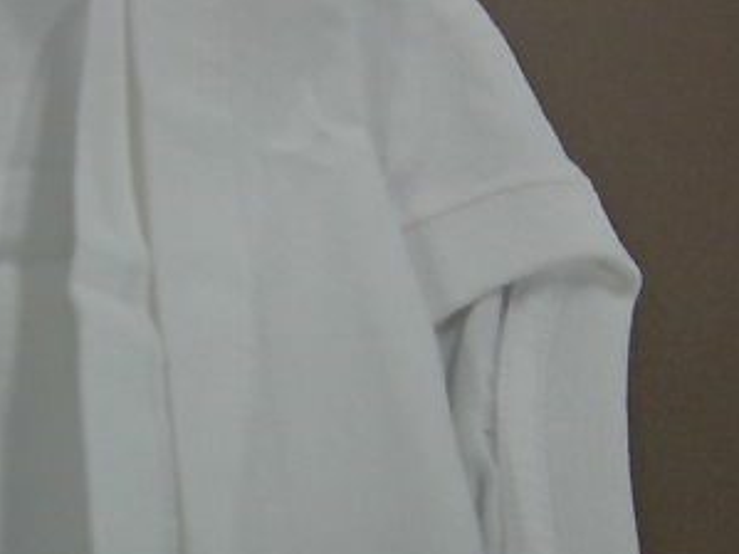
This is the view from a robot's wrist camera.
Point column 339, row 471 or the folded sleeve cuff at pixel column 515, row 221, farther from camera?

The folded sleeve cuff at pixel column 515, row 221 is the more distant one.

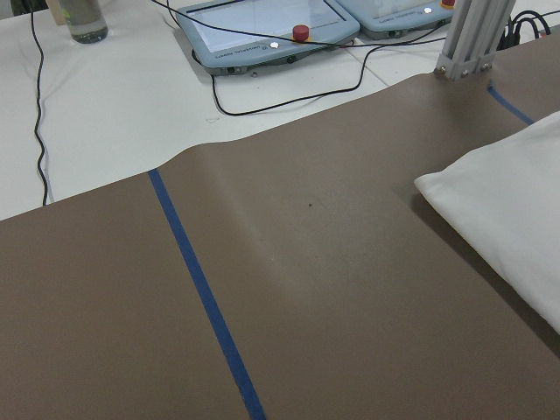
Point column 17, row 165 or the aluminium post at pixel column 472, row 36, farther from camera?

Point column 17, row 165 is the more distant one.

